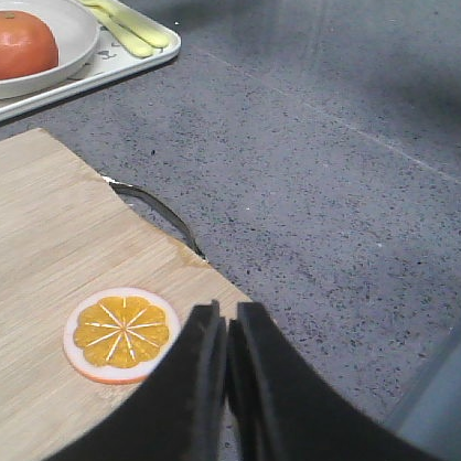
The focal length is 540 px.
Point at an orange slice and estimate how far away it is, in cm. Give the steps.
Location: (119, 332)
Edge pixels: (87, 376), (147, 292)
Apparent size = sqrt((147 - 87)^2 + (376 - 292)^2) = 103 px
Actual size ≈ 5.5 cm
Depth = focal length * actual size / apparent size = 540 * 5.5 / 103 = 28.8 cm
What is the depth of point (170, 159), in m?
0.419
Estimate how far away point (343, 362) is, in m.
0.299
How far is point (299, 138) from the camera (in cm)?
45.6
